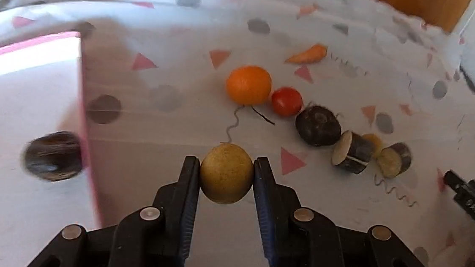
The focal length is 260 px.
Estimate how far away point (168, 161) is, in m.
0.191
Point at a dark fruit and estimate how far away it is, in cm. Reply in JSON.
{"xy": [52, 156], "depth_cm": 13.6}
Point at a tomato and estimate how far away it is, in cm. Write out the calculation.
Location: (287, 101)
Edge pixels: (271, 102), (303, 102)
Span in the image = 303 - 271 = 32 px
Physical span ~ 3.1 cm
Depth = focal length * physical span / span in the image = 260 * 3.1 / 32 = 25.2 cm
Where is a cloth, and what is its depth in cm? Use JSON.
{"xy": [185, 72], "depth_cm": 25.5}
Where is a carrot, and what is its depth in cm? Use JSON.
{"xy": [307, 54], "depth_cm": 30.6}
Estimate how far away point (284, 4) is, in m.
0.332
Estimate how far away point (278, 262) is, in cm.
6.1
